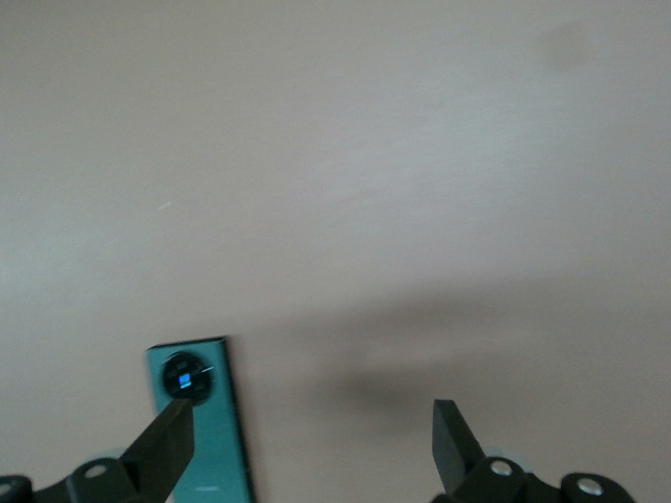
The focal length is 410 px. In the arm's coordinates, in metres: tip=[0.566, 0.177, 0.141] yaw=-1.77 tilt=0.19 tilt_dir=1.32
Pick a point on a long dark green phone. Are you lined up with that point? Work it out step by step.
Long dark green phone: at (190, 369)
Going straight down, the gripper lands at: (362, 322)
Gap right in the picture ≈ -0.137 m
Gap up in the picture ≈ -0.040 m
Picture right, in the arm's axes = (cos(yaw), sin(yaw)) = (cos(-1.77), sin(-1.77)) = (-0.198, -0.980)
Picture up, in the arm's axes = (-sin(yaw), cos(yaw)) = (0.980, -0.198)
Move = gap right × picture right + gap up × picture up = -0.137 × (-0.198, -0.980) + (-0.040) × (0.980, -0.198) = (-0.012, 0.142) m
Target = tip + move = (0.566, 0.177) + (-0.012, 0.142) = (0.554, 0.319) m
Distance to move = √((-0.012)² + 0.142²) = 0.143 m
Lined up (within 0.02 m)? 0.143 ≥ 0.02, so no
